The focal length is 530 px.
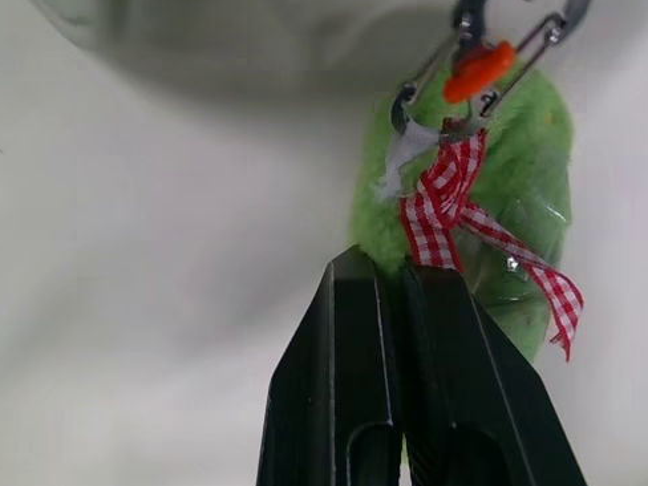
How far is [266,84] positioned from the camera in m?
0.10

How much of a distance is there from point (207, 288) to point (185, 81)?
40 millimetres

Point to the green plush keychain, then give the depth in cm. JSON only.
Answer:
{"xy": [506, 219], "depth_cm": 9.9}

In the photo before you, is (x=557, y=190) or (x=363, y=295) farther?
(x=557, y=190)

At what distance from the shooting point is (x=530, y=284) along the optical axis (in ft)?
0.33

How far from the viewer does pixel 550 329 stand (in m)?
0.12

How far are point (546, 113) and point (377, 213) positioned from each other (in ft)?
0.12

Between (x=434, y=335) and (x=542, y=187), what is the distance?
0.05 m

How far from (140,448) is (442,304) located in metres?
0.07

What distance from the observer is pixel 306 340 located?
70 millimetres

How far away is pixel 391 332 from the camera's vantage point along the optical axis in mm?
70

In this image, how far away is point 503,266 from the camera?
99 mm

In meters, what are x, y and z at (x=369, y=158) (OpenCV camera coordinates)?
(0.009, -0.016, 0.098)

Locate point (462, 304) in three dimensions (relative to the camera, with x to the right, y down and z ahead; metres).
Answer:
(0.019, 0.008, 0.072)

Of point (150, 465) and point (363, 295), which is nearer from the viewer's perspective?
point (363, 295)

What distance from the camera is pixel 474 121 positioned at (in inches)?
3.46

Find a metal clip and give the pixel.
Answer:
(511,0)

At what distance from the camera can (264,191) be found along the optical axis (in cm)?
10.2
